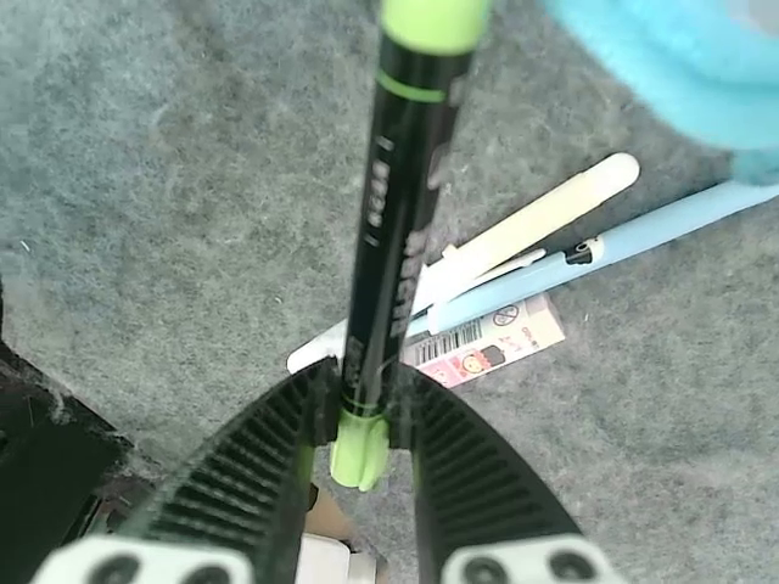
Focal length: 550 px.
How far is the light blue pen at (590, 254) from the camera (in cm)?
20.2
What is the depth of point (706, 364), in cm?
22.7
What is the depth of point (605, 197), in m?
0.19
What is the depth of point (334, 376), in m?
0.12
